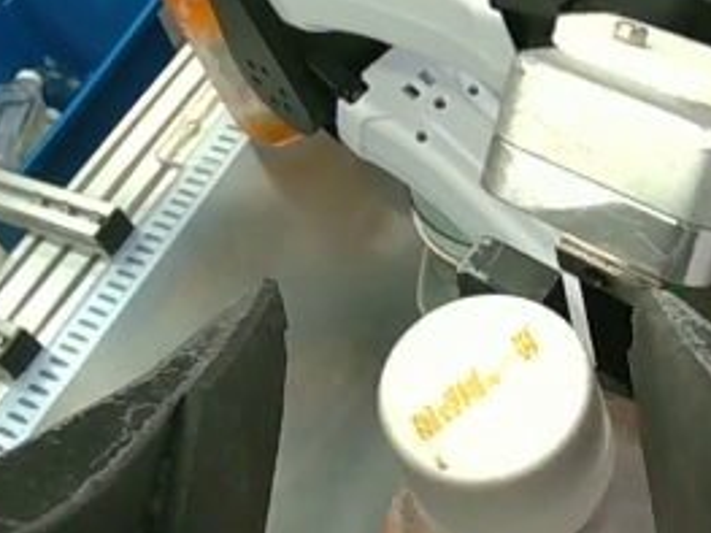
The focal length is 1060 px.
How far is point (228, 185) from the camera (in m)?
0.80
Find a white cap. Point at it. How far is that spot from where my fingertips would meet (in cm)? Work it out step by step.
Where the fingertips would meet: pixel (460, 318), depth ~ 14.9 cm
White cap: pixel (485, 412), depth ~ 13.5 cm
Ahead = object depth - fingertip depth = 13.5 - 14.9 = -1.4 cm
Right of the fingertips ~ 0.3 cm
Down from the fingertips ~ 1.0 cm
Distance = sqrt(ahead**2 + right**2 + down**2) = sqrt((-1.4)**2 + 0.3**2 + 1.0**2) = 1.7 cm
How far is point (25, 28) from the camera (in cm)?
169.8
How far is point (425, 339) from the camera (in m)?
0.14
